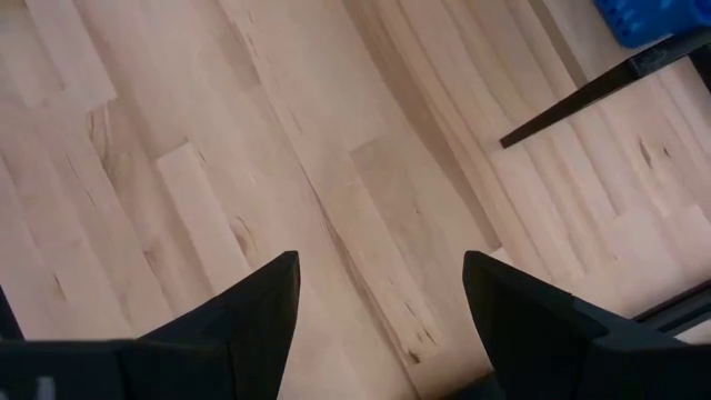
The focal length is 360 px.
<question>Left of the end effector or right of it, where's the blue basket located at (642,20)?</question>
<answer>right</answer>
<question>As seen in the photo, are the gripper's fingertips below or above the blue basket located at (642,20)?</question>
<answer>below</answer>
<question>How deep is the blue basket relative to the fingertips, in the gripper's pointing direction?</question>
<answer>5in</answer>
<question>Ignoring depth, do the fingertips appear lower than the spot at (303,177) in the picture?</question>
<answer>yes</answer>
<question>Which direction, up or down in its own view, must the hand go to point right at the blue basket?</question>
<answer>up</answer>
